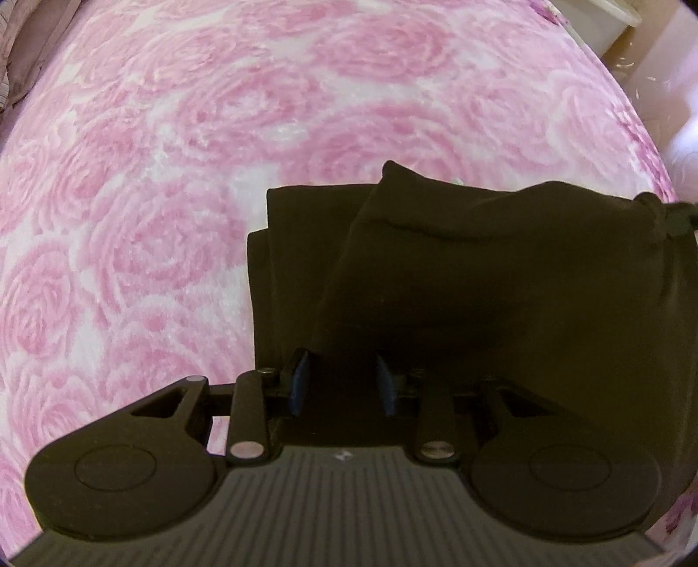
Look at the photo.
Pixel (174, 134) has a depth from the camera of 0.198 m.
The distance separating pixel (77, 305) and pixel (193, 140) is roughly 0.143 m.
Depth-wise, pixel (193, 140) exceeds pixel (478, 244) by 0.053 m.
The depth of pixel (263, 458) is 0.061 m.
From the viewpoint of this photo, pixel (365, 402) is 0.145 m away.
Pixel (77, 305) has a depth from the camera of 0.168 m.
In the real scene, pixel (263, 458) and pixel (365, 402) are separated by 0.089 m, point to point.
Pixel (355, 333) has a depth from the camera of 0.144 m.
